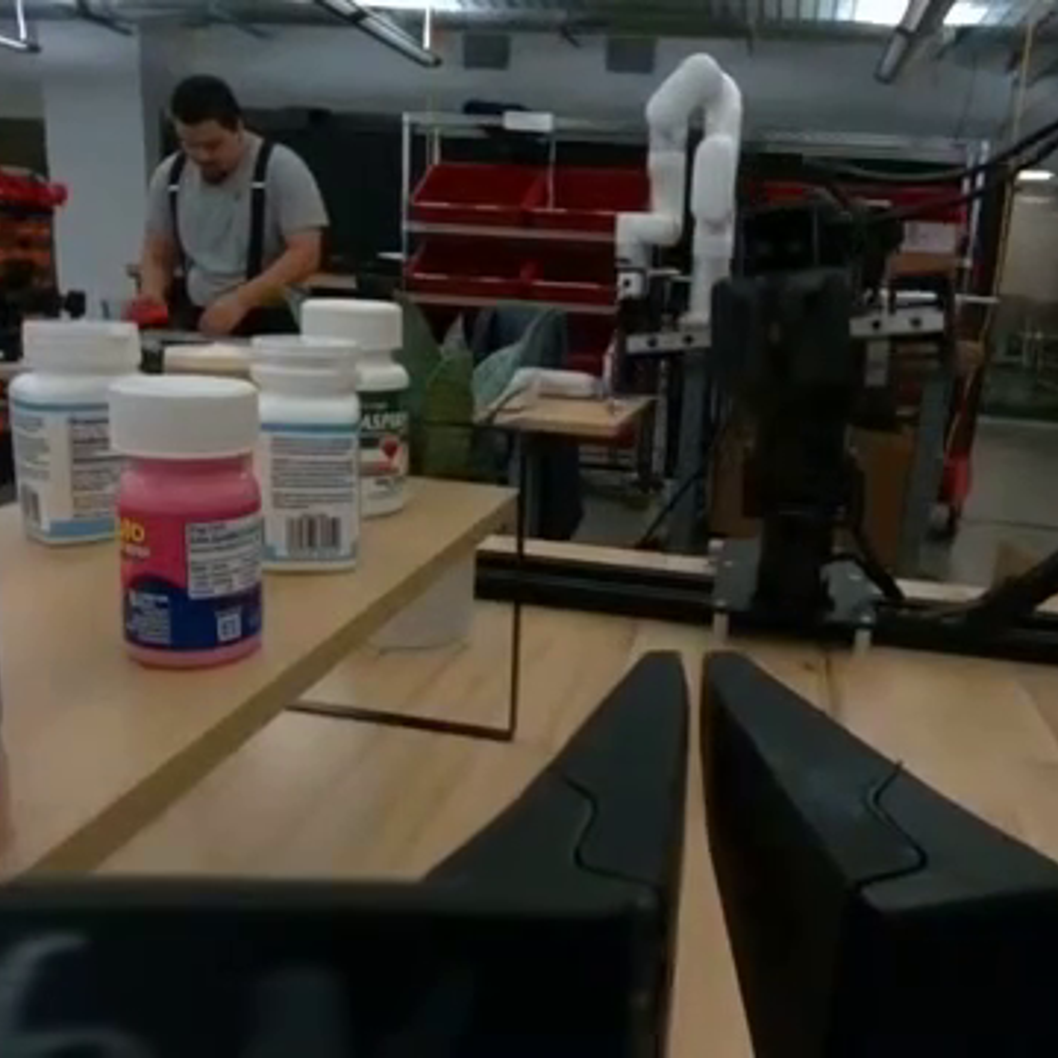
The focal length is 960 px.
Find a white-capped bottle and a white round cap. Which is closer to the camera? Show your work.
White-capped bottle: at (304, 368), depth ≈ 33.8 cm
White round cap: at (383, 324), depth ≈ 41.9 cm
Compare the depths: 33.8 < 41.9
Closer: white-capped bottle
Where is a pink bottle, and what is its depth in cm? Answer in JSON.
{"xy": [180, 412], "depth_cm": 25.0}
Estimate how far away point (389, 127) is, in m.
4.547
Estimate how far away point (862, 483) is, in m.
0.722
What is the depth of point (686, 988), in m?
0.366
